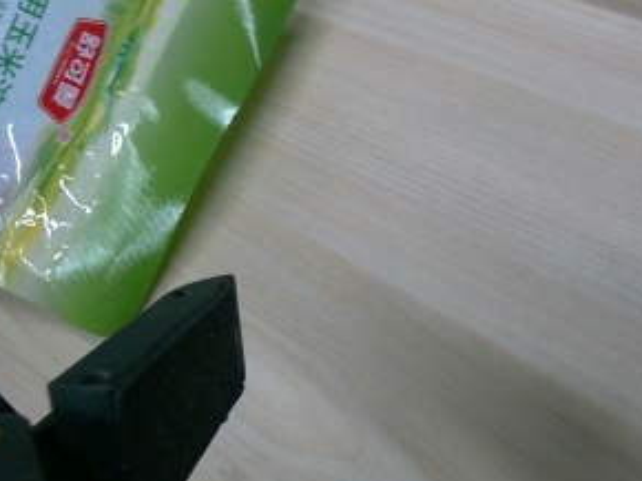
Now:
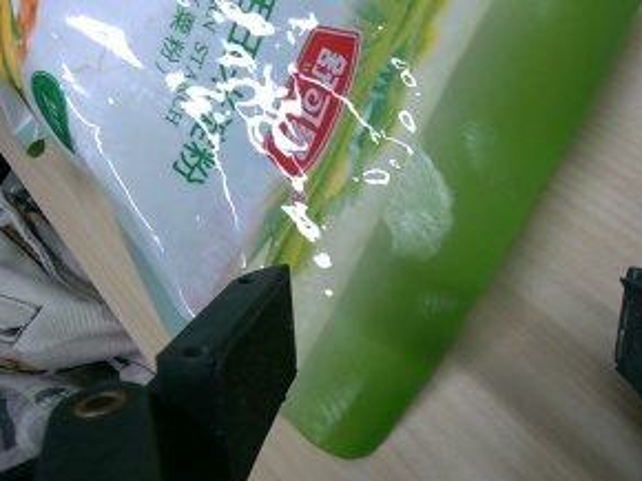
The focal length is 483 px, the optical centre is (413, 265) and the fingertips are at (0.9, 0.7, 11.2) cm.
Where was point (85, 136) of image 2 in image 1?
out of view
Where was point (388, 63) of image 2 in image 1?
[128, 38]
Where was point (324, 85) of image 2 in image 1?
[85, 56]
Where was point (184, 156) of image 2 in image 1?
out of view
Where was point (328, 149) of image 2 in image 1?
[88, 99]
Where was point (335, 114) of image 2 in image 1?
[93, 74]
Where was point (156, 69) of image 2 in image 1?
out of view
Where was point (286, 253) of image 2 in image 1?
[54, 177]
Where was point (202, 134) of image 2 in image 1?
out of view
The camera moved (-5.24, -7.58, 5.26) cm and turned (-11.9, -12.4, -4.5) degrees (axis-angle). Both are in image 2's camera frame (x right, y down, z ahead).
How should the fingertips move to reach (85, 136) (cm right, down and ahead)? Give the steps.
Same point in image 1: out of view, so can't triangulate
Depth by eye ≈ 15.3 cm
Right of the camera = (x - centre x) · depth / focal length = (85 - 413) · 15.3 / 483 = -10.4 cm
Down from the camera = (y - centre y) · depth / focal length = (136 - 265) · 15.3 / 483 = -4.1 cm
Offset = (right, down, depth) - fingertips = (-10.4, -4.1, 15.3) - (0.9, 0.7, 11.2) = (-11.3, -4.8, 4.1) cm
Would closing now pinch that exact spot? no
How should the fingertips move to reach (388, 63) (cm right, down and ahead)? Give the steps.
Same point in image 1: (128, 38)
Lens distortion: small
With the camera's turn undone = (128, 38) rotated by (11.9, 12.4, 4.5) degrees = (251, -88)
Disparity in y = -88 - 63 = -151 px
Pixels from centre = -88 - 265 = -353 px
Depth = (focal length · move down - pixels from centre · move ahead) / disparity = (483 · (-7.58) - (-353) · 5.26) / (-151) = (-3661.14 - (-1856.78)) / (-151) = -1804.36 / (-151) = 11.9 cm
Right of the camera = (x - centre x) · depth / focal length = (388 - 413) · 11.9 / 483 = -0.6 cm
Down from the camera = (y - centre y) · depth / focal length = (63 - 265) · 11.9 / 483 = -5.0 cm
Offset = (right, down, depth) - fingertips = (-0.6, -5.0, 11.9) - (0.9, 0.7, 11.2) = (-1.5, -5.7, 0.7) cm
Would closing now pinch that exact spot? no
